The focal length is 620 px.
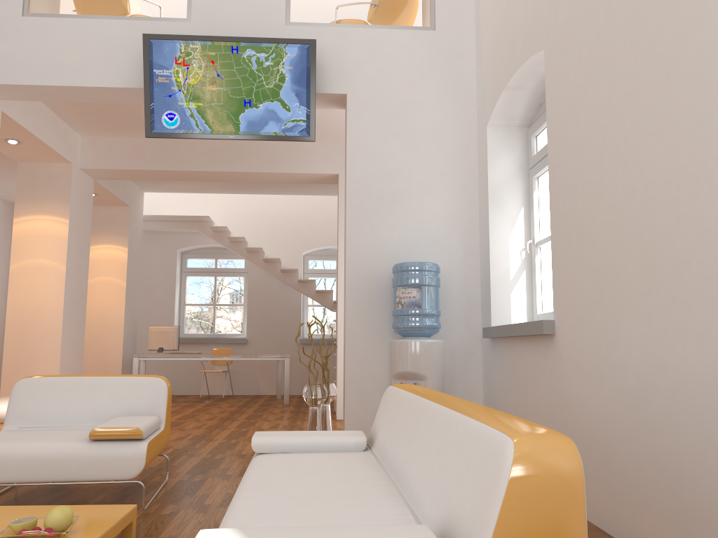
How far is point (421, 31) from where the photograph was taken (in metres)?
5.42

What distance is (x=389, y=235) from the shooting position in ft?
17.0

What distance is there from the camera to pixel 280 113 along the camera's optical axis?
5131mm

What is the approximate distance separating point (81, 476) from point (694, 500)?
2738 millimetres

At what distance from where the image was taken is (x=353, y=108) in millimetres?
5291

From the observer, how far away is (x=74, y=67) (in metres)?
5.19

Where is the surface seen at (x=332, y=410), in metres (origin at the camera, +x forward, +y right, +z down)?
(8.38, -0.35, 1.91)

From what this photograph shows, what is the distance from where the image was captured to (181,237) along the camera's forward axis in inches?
451

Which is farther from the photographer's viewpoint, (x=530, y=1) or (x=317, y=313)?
(x=317, y=313)

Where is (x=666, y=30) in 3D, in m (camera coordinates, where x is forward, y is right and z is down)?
(2.40, 1.18, -0.92)

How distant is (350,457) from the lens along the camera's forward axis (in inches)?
106

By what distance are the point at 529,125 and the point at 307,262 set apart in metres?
7.33

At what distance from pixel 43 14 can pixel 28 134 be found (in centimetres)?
154

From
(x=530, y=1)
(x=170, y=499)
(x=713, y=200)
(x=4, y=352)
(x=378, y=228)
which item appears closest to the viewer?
(x=713, y=200)

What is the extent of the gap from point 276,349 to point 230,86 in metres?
6.91

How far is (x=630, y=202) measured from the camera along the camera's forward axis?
2.66 m

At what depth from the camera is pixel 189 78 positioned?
199 inches

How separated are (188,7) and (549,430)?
201 inches

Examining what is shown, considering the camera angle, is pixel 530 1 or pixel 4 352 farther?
pixel 4 352

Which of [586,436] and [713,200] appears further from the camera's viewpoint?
[586,436]

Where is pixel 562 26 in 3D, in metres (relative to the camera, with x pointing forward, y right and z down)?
(3.44, 1.13, -1.34)

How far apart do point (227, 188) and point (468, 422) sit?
889 cm

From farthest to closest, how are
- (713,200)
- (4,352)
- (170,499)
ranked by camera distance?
(4,352) > (170,499) > (713,200)
